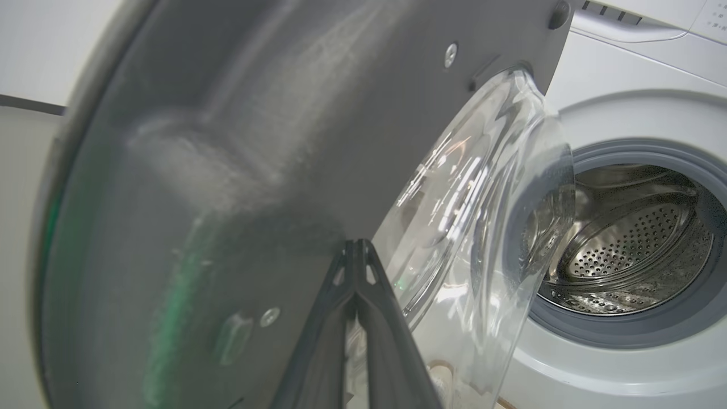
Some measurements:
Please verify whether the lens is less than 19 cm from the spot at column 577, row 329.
no
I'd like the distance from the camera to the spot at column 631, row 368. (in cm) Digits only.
40.9
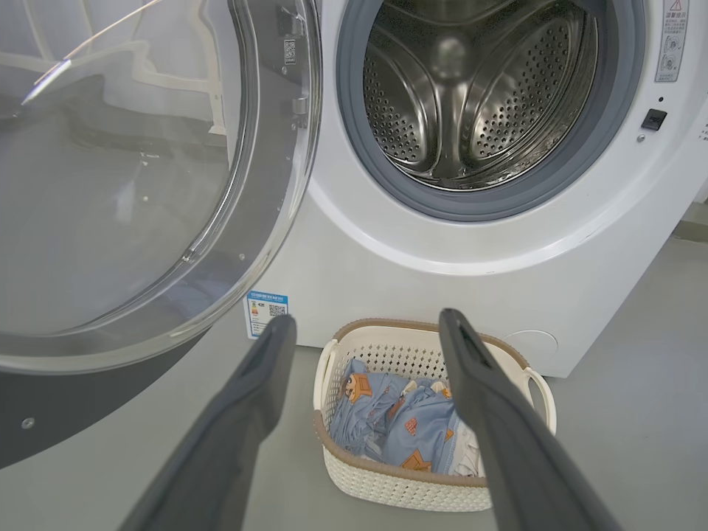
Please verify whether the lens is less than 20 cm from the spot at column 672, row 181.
no
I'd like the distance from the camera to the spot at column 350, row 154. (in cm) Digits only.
42.2
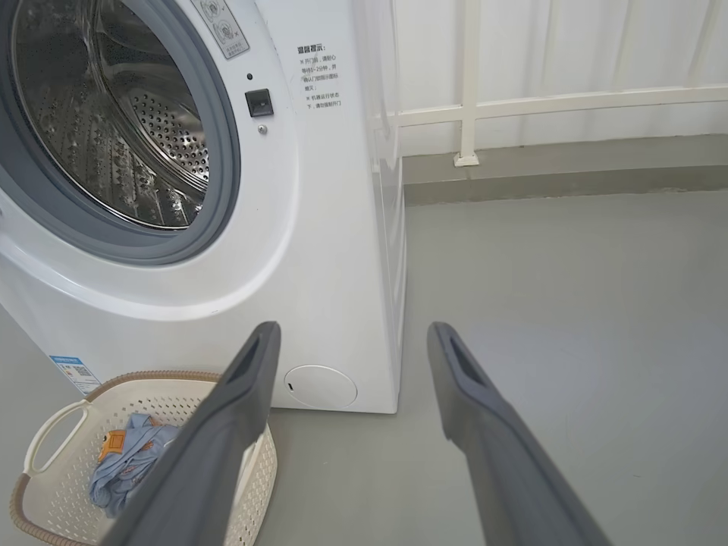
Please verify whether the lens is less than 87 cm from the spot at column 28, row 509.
yes
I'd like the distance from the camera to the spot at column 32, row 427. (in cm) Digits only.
59.8
